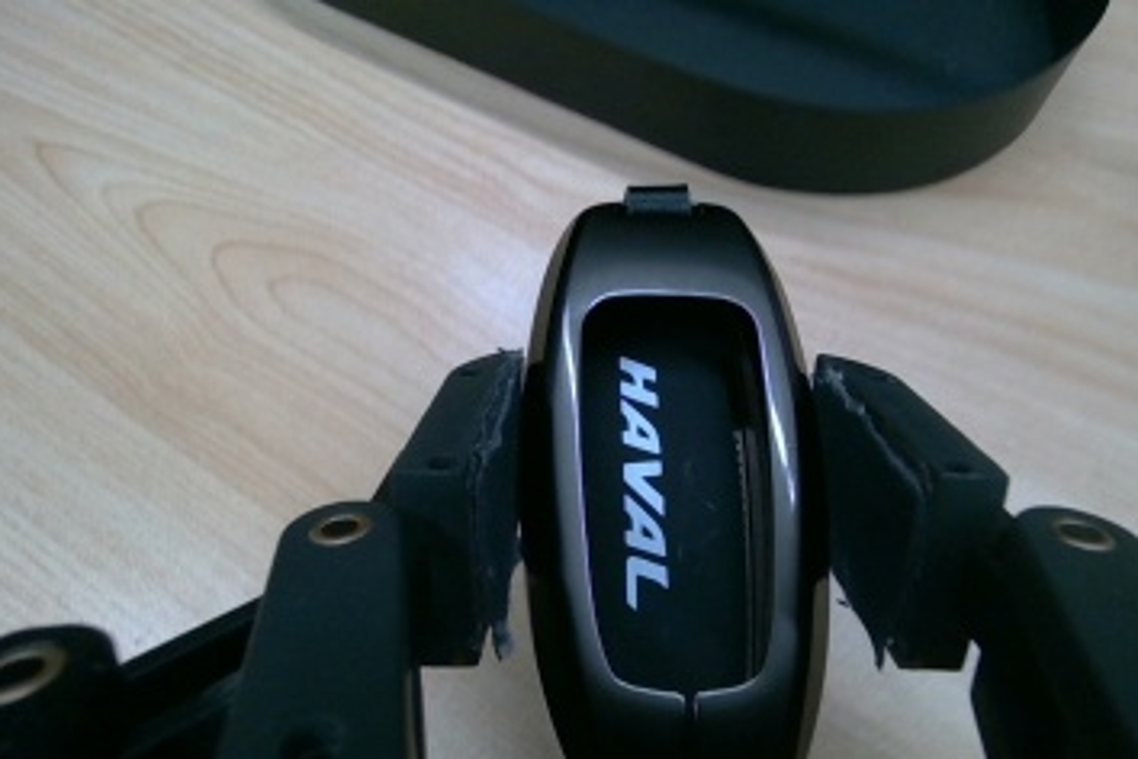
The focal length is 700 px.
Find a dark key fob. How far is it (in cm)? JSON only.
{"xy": [673, 512], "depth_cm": 8.5}
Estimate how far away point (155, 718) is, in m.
0.062
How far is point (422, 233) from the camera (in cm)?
19.0
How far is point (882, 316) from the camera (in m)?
0.175
